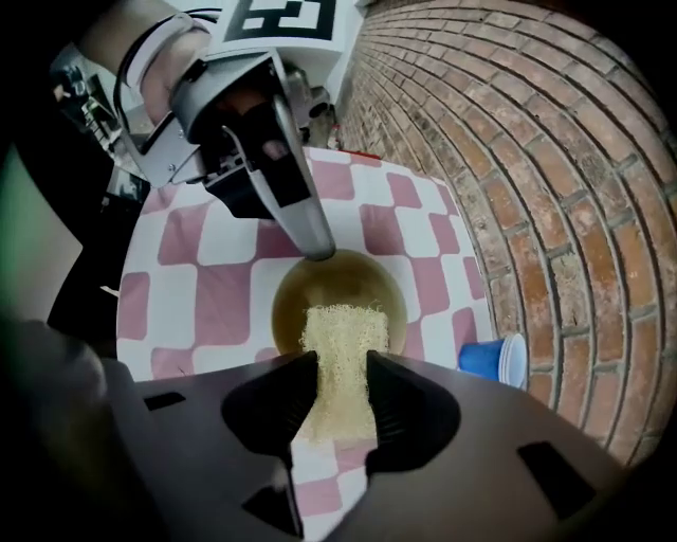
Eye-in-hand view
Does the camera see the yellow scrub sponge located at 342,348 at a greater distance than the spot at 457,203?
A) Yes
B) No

B

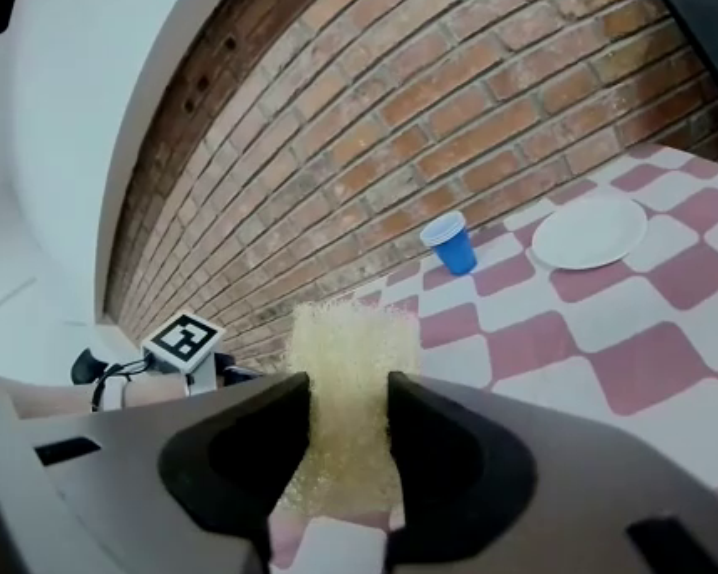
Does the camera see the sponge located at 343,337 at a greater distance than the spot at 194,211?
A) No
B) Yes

A

